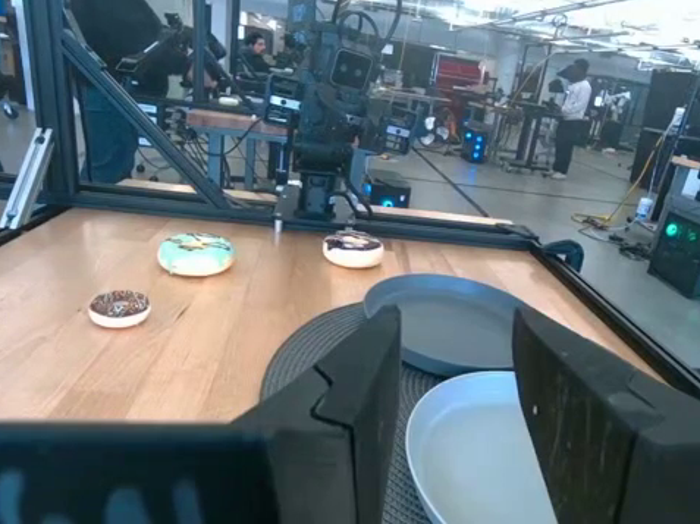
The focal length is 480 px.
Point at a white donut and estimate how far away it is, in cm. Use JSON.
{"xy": [352, 250], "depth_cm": 63.6}
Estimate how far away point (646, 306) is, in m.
2.526
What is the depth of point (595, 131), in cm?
435.5
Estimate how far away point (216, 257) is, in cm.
54.8
